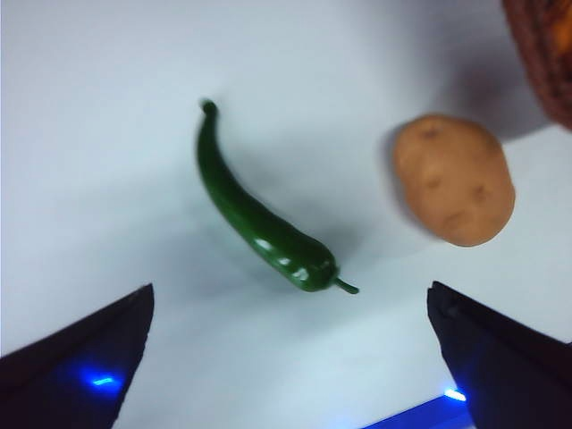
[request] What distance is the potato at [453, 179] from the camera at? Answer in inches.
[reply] It's 9.4 inches away.
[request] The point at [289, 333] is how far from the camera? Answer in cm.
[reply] 27.8 centimetres from the camera.
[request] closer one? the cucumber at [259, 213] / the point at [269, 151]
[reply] The cucumber at [259, 213] is closer.
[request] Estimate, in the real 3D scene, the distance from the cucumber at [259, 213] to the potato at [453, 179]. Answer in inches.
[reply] Roughly 4.6 inches.
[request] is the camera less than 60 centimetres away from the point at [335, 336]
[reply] Yes.
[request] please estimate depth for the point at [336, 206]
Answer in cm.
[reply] Looks like 29.0 centimetres.
